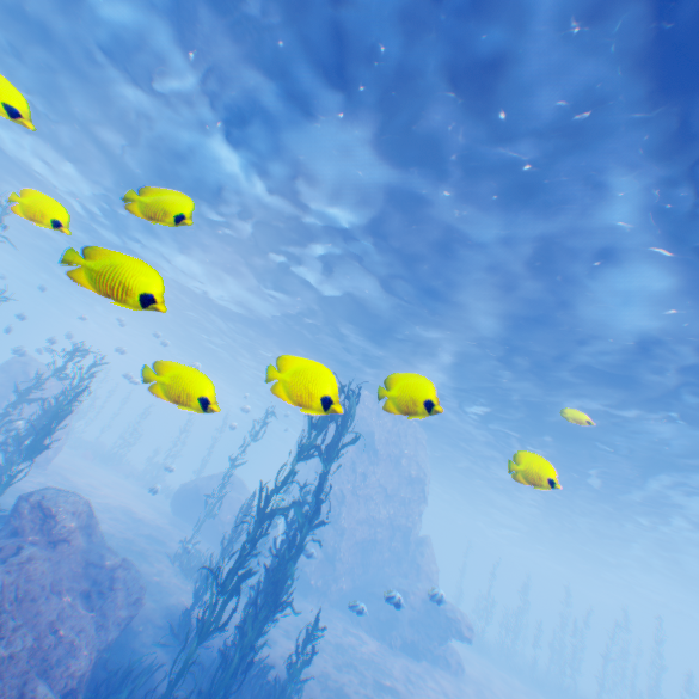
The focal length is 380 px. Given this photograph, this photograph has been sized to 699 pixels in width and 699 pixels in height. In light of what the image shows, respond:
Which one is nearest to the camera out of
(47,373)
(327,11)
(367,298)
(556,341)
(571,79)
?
(571,79)

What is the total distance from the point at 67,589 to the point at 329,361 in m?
18.2

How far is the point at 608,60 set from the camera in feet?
21.2

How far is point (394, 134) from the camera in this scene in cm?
949

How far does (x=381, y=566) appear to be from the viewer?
2440 cm

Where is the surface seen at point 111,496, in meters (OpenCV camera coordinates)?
(-13.40, 8.28, 22.07)

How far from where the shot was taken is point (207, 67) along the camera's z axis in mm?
10294

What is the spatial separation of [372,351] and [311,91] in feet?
45.2

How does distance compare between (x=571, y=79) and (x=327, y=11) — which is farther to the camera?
(x=327, y=11)

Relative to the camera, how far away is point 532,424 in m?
20.3

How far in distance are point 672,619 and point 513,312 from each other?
241 feet

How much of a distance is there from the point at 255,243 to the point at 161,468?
29.0 m

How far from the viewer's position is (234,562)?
8.97 meters

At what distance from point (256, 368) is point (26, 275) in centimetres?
3308

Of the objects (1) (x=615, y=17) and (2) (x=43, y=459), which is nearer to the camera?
(1) (x=615, y=17)

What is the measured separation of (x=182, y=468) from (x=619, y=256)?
7659cm

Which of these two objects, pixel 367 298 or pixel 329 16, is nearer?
pixel 329 16

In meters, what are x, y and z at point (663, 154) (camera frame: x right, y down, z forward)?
(6.16, -3.82, 7.28)

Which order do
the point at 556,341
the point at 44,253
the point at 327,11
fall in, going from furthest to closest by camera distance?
the point at 44,253 → the point at 556,341 → the point at 327,11

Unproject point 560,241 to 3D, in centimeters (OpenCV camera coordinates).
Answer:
(563, -286, 997)

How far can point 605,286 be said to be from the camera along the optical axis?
1054 cm

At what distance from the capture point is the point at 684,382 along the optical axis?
12.4 meters

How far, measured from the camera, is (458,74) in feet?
25.3
